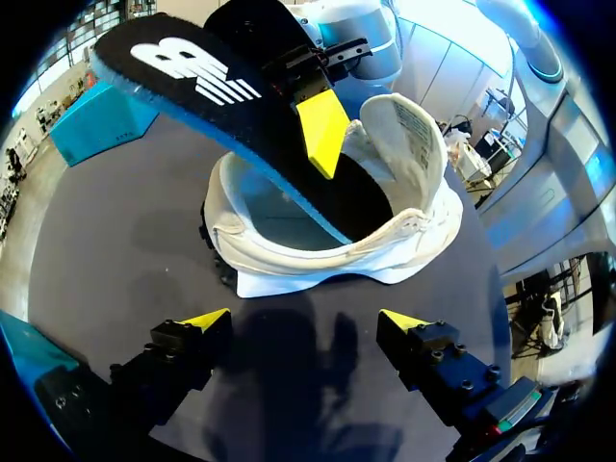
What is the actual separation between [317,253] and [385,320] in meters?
0.05

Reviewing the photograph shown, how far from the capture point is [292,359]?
0.16m

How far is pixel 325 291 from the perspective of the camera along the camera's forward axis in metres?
0.20

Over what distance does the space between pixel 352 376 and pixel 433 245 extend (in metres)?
0.15

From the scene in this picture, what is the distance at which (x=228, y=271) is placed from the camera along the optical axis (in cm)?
19.0

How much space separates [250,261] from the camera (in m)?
0.12

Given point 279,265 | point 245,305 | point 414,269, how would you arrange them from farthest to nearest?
point 414,269
point 245,305
point 279,265

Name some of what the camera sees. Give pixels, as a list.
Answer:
- insole [213, 81]

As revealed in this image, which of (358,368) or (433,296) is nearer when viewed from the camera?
(358,368)

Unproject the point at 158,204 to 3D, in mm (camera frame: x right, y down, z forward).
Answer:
(-192, -41, 212)

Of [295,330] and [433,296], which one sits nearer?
[295,330]

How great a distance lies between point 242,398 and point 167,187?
10.53 inches

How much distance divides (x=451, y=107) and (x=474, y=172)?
1.00 metres

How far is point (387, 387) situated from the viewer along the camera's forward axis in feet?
0.50

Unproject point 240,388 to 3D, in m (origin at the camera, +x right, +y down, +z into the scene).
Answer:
(-0.060, 0.139, 0.140)

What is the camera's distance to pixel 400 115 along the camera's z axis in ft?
0.34

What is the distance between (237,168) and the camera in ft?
0.34

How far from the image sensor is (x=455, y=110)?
168.4 centimetres
